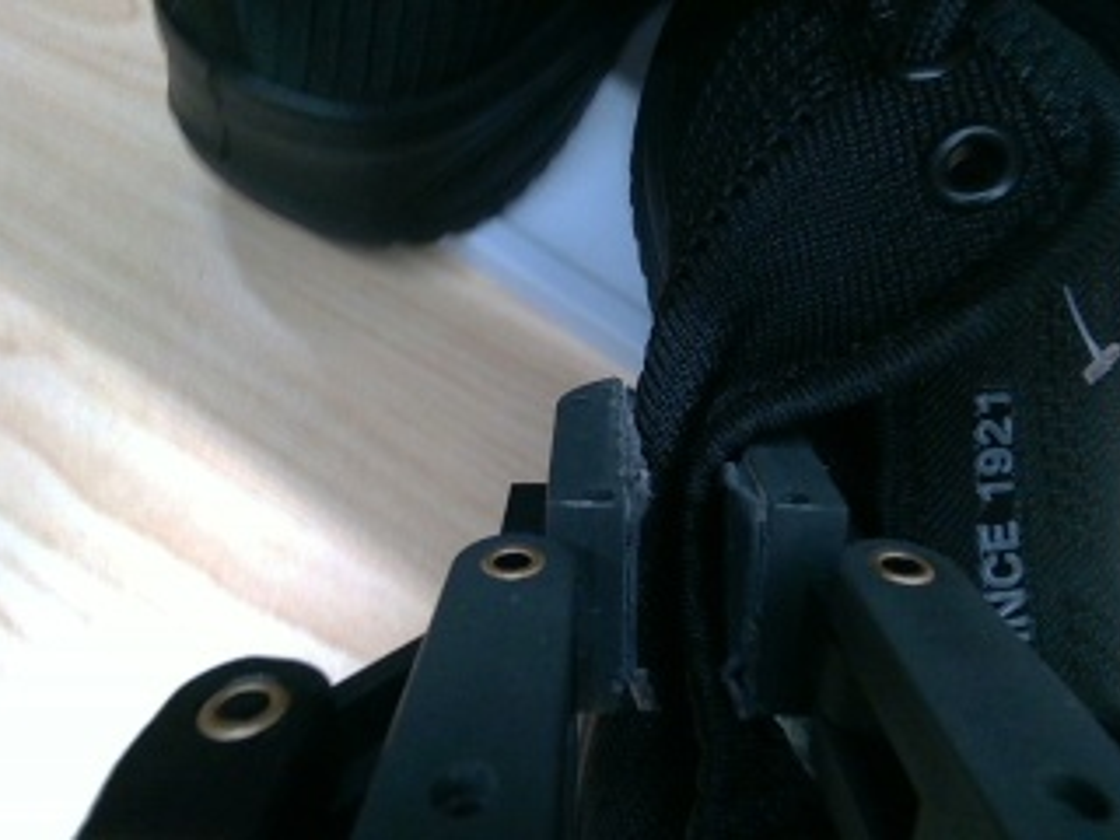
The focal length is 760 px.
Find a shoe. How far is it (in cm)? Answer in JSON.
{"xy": [376, 113], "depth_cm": 14.6}
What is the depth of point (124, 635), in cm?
15.7
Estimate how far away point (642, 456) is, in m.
0.09
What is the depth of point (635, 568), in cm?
8.2
